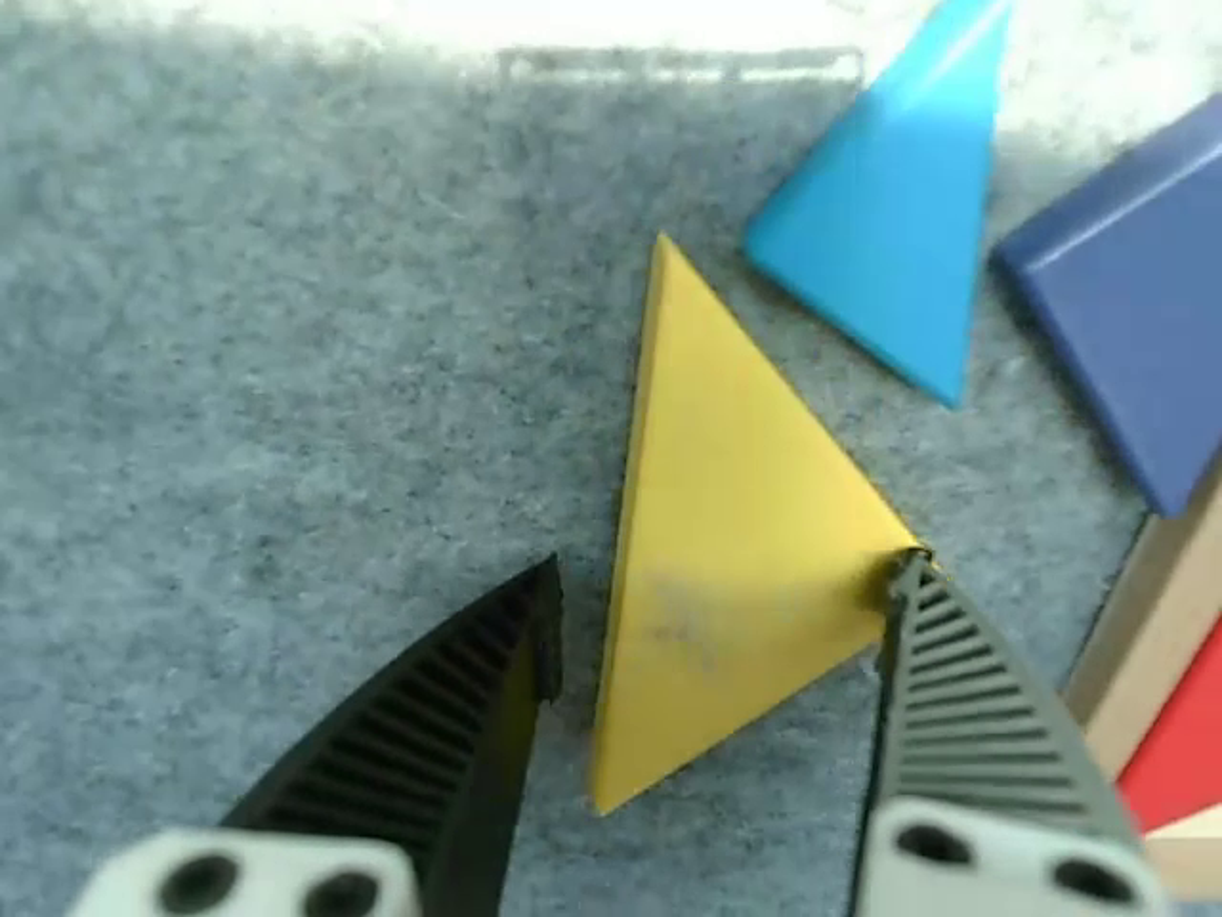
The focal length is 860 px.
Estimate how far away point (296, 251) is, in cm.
10.7
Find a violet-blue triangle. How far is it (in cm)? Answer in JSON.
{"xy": [1127, 308], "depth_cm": 10.2}
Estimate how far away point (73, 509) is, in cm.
13.1
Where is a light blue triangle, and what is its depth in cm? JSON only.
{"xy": [888, 213], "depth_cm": 9.6}
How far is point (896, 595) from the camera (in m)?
0.111
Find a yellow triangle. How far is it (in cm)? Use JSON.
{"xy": [736, 554], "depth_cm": 12.1}
